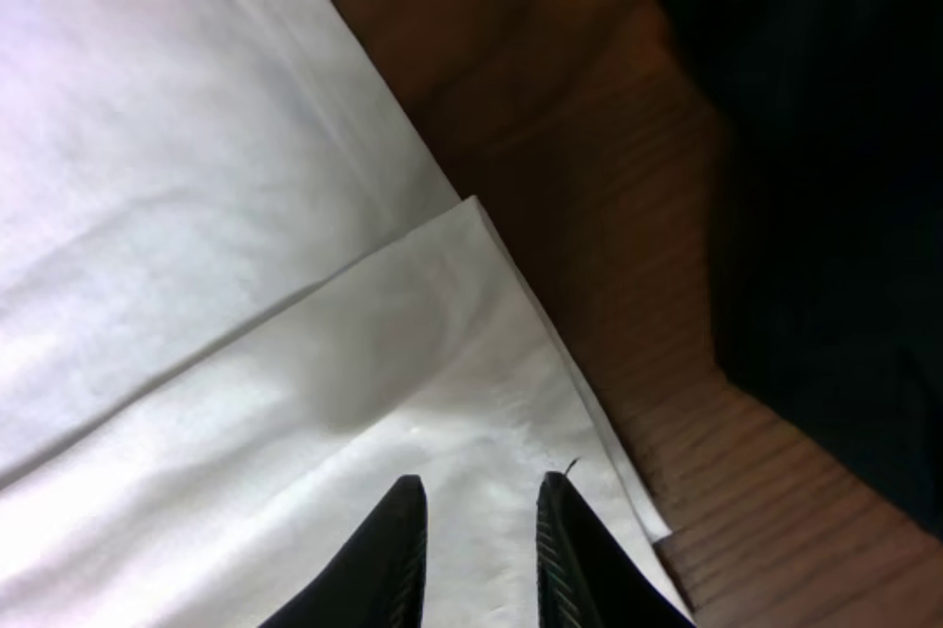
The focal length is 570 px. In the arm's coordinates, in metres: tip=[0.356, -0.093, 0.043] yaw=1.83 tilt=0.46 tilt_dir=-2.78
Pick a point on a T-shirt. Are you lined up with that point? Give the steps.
T-shirt: at (191, 262)
Where the gripper would land: (492, 450)
Error right in the picture ≈ -0.082 m
Error up in the picture ≈ 0.049 m
Picture right, in the arm's axes = (cos(yaw), sin(yaw)) = (cos(1.83), sin(1.83)) = (-0.256, 0.967)
Picture up, in the arm's axes = (-sin(yaw), cos(yaw)) = (-0.967, -0.256)
Move = error right · picture right + error up · picture up = -0.082 · (-0.256, 0.967) + 0.049 · (-0.967, -0.256) = (-0.026, -0.092) m
Target = tip + move = (0.356, -0.093) + (-0.026, -0.092) = (0.330, -0.185) m
Length of the move = √((-0.026)² + (-0.092)²) = 0.096 m
Lined up (within 0.02 m)? 0.096 ≥ 0.02, so no
